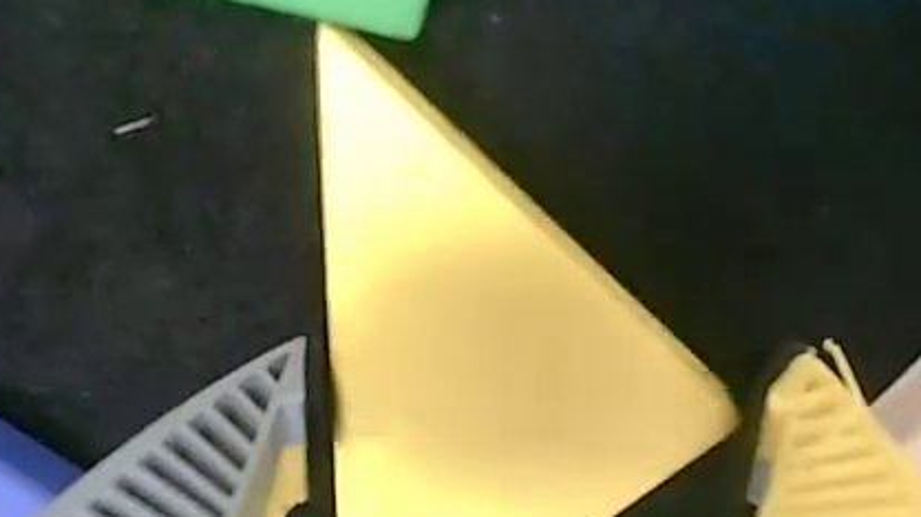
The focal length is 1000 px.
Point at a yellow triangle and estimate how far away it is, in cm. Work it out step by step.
Location: (462, 372)
Endpoints: (331, 362), (682, 346)
Apparent size = sqrt((682 - 331)^2 + (362 - 346)^2) = 351 px
Real size ≈ 4.0 cm
Distance = focal length * real size / apparent size = 1000 * 4.0 / 351 = 11.4 cm
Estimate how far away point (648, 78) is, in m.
0.111
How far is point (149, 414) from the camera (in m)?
0.130
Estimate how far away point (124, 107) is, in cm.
11.3
